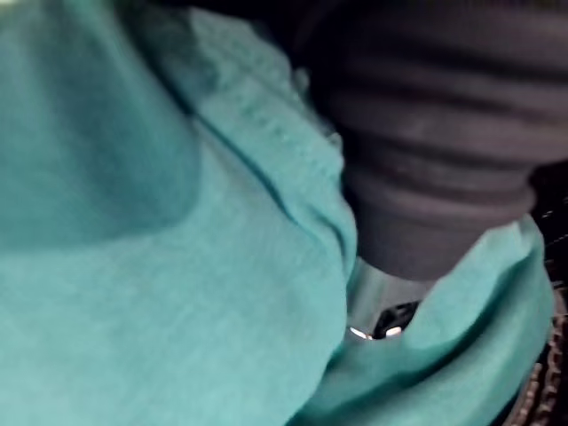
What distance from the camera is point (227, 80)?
0.171ft

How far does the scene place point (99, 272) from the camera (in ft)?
0.13

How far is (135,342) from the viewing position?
1.65 inches

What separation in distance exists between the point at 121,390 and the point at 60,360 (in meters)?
0.01

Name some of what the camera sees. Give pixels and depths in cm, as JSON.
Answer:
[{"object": "teal cloth", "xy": [133, 267], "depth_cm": 4.2}]

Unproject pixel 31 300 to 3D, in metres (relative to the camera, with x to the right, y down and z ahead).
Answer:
(-0.036, 0.011, 0.038)

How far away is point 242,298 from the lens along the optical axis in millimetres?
50

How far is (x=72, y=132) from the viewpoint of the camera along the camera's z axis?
0.05m

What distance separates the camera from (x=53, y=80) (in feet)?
0.14

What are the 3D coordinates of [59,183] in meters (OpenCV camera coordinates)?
(-0.035, -0.006, 0.041)

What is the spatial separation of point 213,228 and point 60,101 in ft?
0.15

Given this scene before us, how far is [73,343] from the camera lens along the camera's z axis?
61mm

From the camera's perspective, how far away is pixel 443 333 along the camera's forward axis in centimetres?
8.4

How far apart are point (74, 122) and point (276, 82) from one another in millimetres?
43

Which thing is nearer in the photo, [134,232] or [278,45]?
[134,232]

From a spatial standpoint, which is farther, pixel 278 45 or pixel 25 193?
pixel 278 45

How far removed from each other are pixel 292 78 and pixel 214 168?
0.04 metres
